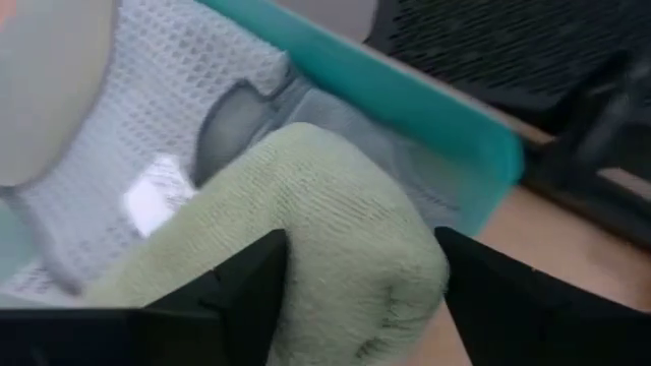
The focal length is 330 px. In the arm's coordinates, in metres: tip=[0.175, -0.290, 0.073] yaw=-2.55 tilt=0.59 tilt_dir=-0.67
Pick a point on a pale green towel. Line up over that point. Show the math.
Pale green towel: at (336, 244)
Spot straight below the gripper: (358, 241)
Offset right in the picture ~ -0.006 m
Offset up in the picture ~ -0.001 m
Picture right, in the arm's axes = (cos(yaw), sin(yaw)) = (cos(-2.55), sin(-2.55)) = (-0.830, -0.558)
Picture up, in the arm's axes = (-sin(yaw), cos(yaw)) = (0.558, -0.830)
Move = offset right * picture right + offset up * picture up = -0.006 * (-0.830, -0.558) + (-0.001) * (0.558, -0.830) = (0.004, 0.004) m
Target = tip + move = (0.175, -0.290) + (0.004, 0.004) = (0.179, -0.286) m
Length of the move = sqrt(0.004**2 + 0.004**2) = 0.006 m
Already lined up (within 0.02 m)? 0.006 < 0.02, so yes
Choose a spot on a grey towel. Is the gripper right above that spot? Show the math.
Grey towel: at (163, 112)
Spot straight below the gripper: (358, 241)
Offset right in the picture ~ -0.121 m
Offset up in the picture ~ 0.079 m
Picture right, in the arm's axes = (cos(yaw), sin(yaw)) = (cos(-2.55), sin(-2.55)) = (-0.830, -0.558)
Picture up, in the arm's axes = (-sin(yaw), cos(yaw)) = (0.558, -0.830)
Move = offset right * picture right + offset up * picture up = -0.121 * (-0.830, -0.558) + 0.079 * (0.558, -0.830) = (0.145, 0.002) m
Target = tip + move = (0.175, -0.290) + (0.145, 0.002) = (0.320, -0.288) m
Length of the move = sqrt(0.145**2 + 0.002**2) = 0.145 m
Lined up (within 0.02 m)? 0.145 >= 0.02, so no
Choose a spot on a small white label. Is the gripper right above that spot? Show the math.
Small white label: at (158, 193)
Spot straight below the gripper: (358, 241)
Offset right in the picture ~ -0.117 m
Offset up in the picture ~ 0.028 m
Picture right, in the arm's axes = (cos(yaw), sin(yaw)) = (cos(-2.55), sin(-2.55)) = (-0.830, -0.558)
Picture up, in the arm's axes = (-sin(yaw), cos(yaw)) = (0.558, -0.830)
Move = offset right * picture right + offset up * picture up = -0.117 * (-0.830, -0.558) + 0.028 * (0.558, -0.830) = (0.113, 0.042) m
Target = tip + move = (0.175, -0.290) + (0.113, 0.042) = (0.288, -0.248) m
Length of the move = sqrt(0.113**2 + 0.042**2) = 0.121 m
Lined up (within 0.02 m)? 0.121 >= 0.02, so no
